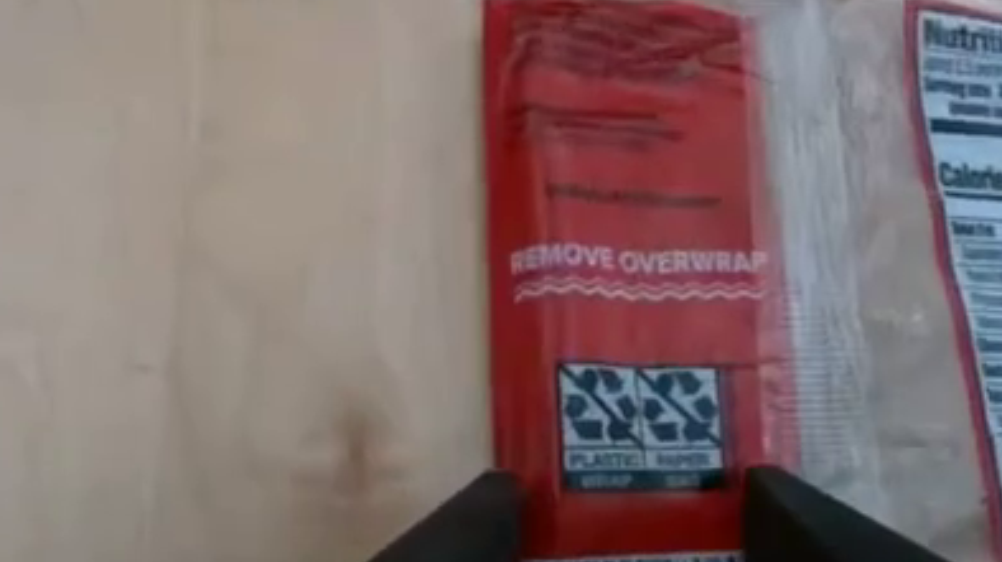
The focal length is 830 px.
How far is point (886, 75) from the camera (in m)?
0.130
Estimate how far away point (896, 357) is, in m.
0.117
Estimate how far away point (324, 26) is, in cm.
12.3
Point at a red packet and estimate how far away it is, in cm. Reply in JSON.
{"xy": [639, 347], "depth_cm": 10.7}
